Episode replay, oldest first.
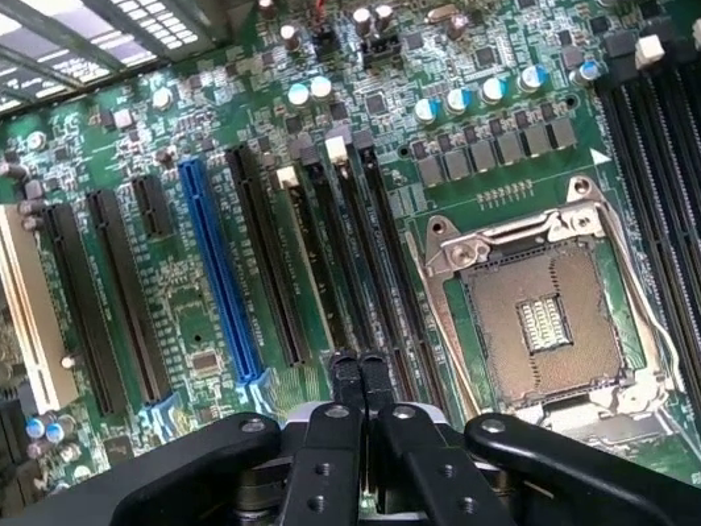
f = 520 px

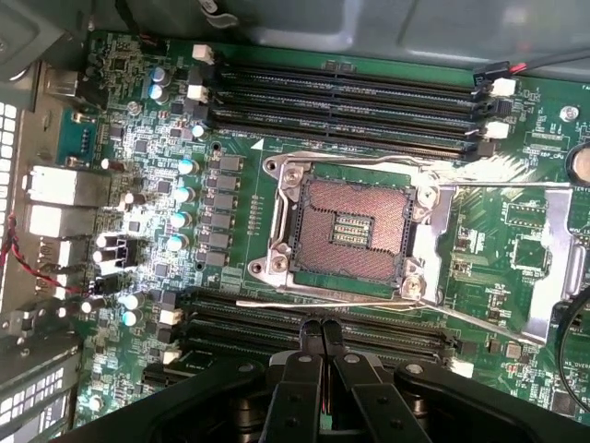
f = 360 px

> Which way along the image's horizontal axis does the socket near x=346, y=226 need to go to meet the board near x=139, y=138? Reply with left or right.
left
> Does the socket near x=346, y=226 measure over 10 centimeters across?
no
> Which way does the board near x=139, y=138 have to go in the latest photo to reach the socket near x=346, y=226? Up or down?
down
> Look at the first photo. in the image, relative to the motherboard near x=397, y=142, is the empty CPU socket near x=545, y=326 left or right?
right
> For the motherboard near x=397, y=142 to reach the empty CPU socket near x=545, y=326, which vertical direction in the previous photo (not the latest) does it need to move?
down
